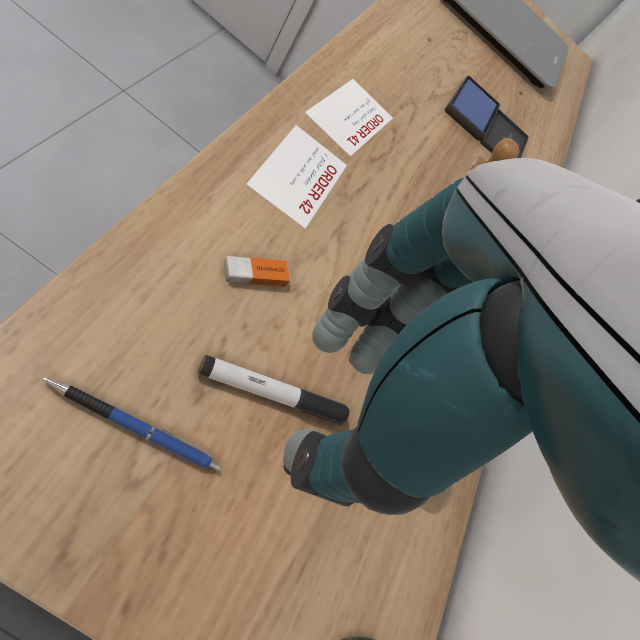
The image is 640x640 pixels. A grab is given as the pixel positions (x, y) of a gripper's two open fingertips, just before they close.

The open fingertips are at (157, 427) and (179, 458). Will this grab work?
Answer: No

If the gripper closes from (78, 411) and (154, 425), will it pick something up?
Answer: No

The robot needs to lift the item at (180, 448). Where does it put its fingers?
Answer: [[122, 447], [144, 408]]

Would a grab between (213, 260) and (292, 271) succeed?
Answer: Yes

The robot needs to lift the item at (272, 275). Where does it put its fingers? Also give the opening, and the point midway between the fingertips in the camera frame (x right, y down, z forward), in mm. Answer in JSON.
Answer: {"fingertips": [[252, 253], [258, 294]], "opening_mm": 45, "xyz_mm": [-61, -44, 490]}

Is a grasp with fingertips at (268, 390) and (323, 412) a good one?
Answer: No

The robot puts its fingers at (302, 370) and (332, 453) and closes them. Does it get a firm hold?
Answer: Yes

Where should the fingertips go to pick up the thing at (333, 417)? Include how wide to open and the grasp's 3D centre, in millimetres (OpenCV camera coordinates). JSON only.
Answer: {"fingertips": [[269, 414], [278, 373]], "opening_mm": 38, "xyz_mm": [-39, 63, 445]}

